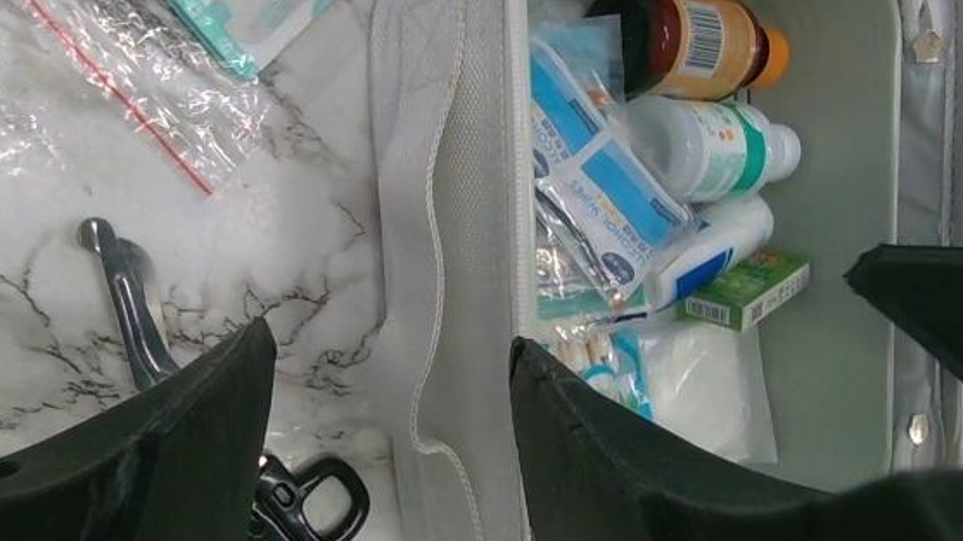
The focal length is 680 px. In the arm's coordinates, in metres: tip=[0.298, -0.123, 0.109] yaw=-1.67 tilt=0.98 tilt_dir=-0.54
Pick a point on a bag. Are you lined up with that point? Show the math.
Bag: at (861, 400)
Spot straight below the gripper: (246, 319)
Gap right in the picture ~ 0.269 m
Gap up in the picture ~ -0.047 m
Picture right, in the arm's axes = (cos(yaw), sin(yaw)) = (cos(-1.67), sin(-1.67)) = (-0.099, -0.995)
Picture up, in the arm's axes = (-sin(yaw), cos(yaw)) = (0.995, -0.099)
Move = gap right * picture right + gap up * picture up = 0.269 * (-0.099, -0.995) + (-0.047) * (0.995, -0.099) = (-0.073, -0.263) m
New position = tip + move = (0.298, -0.123) + (-0.073, -0.263) = (0.225, -0.386) m
Distance to move = sqrt((-0.073)**2 + (-0.263)**2) = 0.273 m
Lined up (within 0.02 m)? 0.273 >= 0.02, so no
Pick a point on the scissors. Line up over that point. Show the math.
Scissors: at (280, 528)
Spot straight below the gripper: (246, 319)
Gap right in the picture ~ 0.010 m
Gap up in the picture ~ -0.073 m
Picture right, in the arm's axes = (cos(yaw), sin(yaw)) = (cos(-1.67), sin(-1.67)) = (-0.099, -0.995)
Picture up, in the arm's axes = (-sin(yaw), cos(yaw)) = (0.995, -0.099)
Move = gap right * picture right + gap up * picture up = 0.010 * (-0.099, -0.995) + (-0.073) * (0.995, -0.099) = (-0.074, -0.003) m
New position = tip + move = (0.298, -0.123) + (-0.074, -0.003) = (0.224, -0.126) m
Distance to move = sqrt((-0.074)**2 + (-0.003)**2) = 0.074 m
Already lined up (within 0.02 m)? 0.074 >= 0.02, so no
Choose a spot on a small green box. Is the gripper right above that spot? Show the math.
Small green box: at (746, 294)
Spot straight below the gripper: (246, 319)
Gap right in the picture ~ 0.215 m
Gap up in the picture ~ 0.003 m
Picture right, in the arm's axes = (cos(yaw), sin(yaw)) = (cos(-1.67), sin(-1.67)) = (-0.099, -0.995)
Picture up, in the arm's axes = (-sin(yaw), cos(yaw)) = (0.995, -0.099)
Move = gap right * picture right + gap up * picture up = 0.215 * (-0.099, -0.995) + 0.003 * (0.995, -0.099) = (-0.018, -0.214) m
New position = tip + move = (0.298, -0.123) + (-0.018, -0.214) = (0.280, -0.337) m
Distance to move = sqrt((-0.018)**2 + (-0.214)**2) = 0.215 m
Lined up (within 0.02 m)? 0.215 >= 0.02, so no
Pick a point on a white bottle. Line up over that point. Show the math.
White bottle: at (711, 149)
Spot straight below the gripper: (246, 319)
Gap right in the picture ~ 0.172 m
Gap up in the picture ~ 0.063 m
Picture right, in the arm's axes = (cos(yaw), sin(yaw)) = (cos(-1.67), sin(-1.67)) = (-0.099, -0.995)
Picture up, in the arm's axes = (-sin(yaw), cos(yaw)) = (0.995, -0.099)
Move = gap right * picture right + gap up * picture up = 0.172 * (-0.099, -0.995) + 0.063 * (0.995, -0.099) = (0.046, -0.177) m
New position = tip + move = (0.298, -0.123) + (0.046, -0.177) = (0.344, -0.300) m
Distance to move = sqrt(0.046**2 + (-0.177)**2) = 0.183 m
Already lined up (within 0.02 m)? 0.183 >= 0.02, so no
